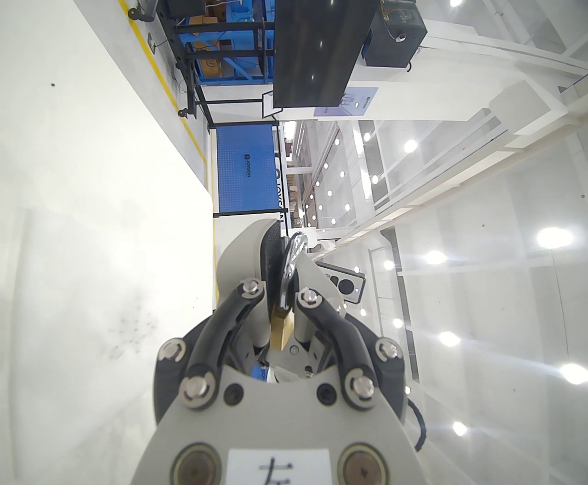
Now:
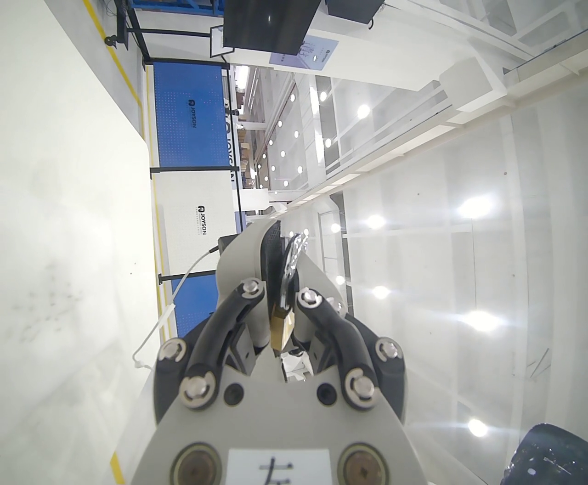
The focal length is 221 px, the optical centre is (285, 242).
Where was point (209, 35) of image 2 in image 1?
[261, 100]
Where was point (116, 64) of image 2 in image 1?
[187, 131]
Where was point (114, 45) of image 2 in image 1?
[185, 116]
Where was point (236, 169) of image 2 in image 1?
[285, 210]
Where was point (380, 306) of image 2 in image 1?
[448, 355]
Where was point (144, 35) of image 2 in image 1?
[209, 105]
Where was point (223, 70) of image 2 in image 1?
[273, 127]
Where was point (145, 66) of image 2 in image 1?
[209, 130]
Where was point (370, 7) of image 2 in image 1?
[406, 52]
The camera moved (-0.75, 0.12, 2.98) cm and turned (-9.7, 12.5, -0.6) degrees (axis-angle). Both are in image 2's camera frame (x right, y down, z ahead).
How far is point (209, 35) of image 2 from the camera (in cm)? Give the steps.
In image 1: (261, 100)
Lens distortion: too large to triangulate
Depth by eye: about 225.3 cm
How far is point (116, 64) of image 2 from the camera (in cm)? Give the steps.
In image 1: (187, 131)
Lens distortion: too large to triangulate
Depth by eye: about 187.9 cm
